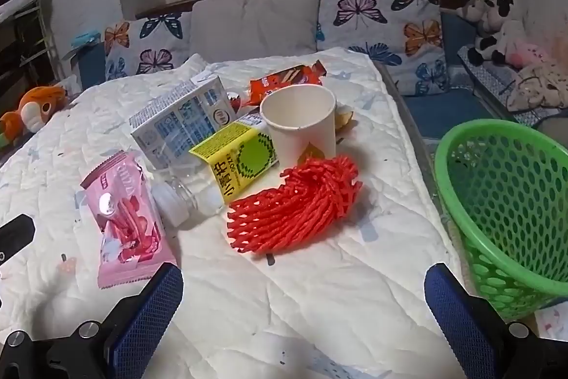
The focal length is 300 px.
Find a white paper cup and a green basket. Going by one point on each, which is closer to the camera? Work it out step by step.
White paper cup: at (296, 113), depth ≈ 28.8 cm
Green basket: at (535, 219), depth ≈ 37.9 cm
Comparison: 28.8 < 37.9
Answer: white paper cup
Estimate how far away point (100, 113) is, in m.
0.52
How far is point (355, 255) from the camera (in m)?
0.23
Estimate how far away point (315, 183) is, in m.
0.24
